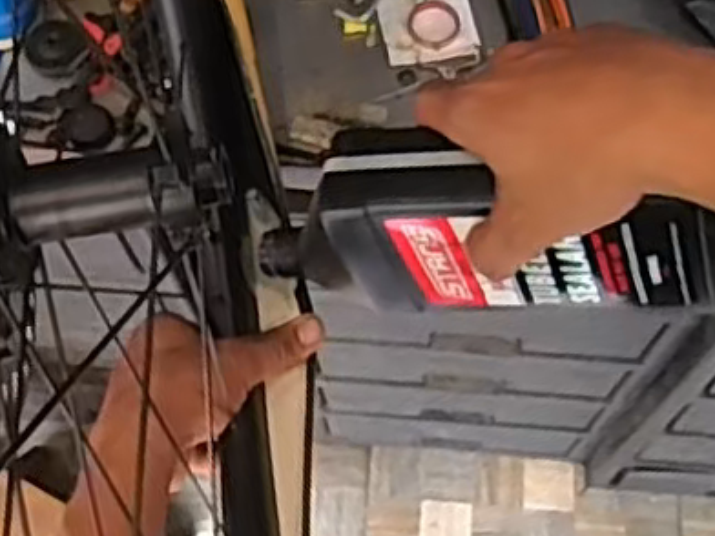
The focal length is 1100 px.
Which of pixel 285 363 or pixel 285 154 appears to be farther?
pixel 285 154

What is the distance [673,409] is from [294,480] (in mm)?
621

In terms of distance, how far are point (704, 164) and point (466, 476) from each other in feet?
3.661

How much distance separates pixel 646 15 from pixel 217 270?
1.116ft

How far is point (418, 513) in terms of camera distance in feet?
4.753

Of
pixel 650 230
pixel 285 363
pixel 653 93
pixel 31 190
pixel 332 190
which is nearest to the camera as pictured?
pixel 31 190

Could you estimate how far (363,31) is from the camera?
27.75 inches

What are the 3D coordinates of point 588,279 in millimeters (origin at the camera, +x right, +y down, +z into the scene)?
(107, 5, 512)

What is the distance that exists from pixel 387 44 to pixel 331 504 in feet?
2.846

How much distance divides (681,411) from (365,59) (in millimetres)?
585

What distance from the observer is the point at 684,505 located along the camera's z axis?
56.90 inches

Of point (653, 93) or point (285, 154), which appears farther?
point (285, 154)

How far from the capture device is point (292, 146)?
0.665 metres

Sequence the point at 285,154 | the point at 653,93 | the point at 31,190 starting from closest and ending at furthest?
the point at 31,190 → the point at 653,93 → the point at 285,154

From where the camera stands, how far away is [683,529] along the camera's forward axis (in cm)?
143.4

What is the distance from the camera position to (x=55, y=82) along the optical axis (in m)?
0.687

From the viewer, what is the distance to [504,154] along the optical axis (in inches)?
17.46

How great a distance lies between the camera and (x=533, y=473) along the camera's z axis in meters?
1.456

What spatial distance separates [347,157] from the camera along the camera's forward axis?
0.522m

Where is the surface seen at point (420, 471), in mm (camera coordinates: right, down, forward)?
(83, 265, 1477)

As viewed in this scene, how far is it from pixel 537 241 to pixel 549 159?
1.56 inches

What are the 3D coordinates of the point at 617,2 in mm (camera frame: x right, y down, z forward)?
(177, -181, 736)
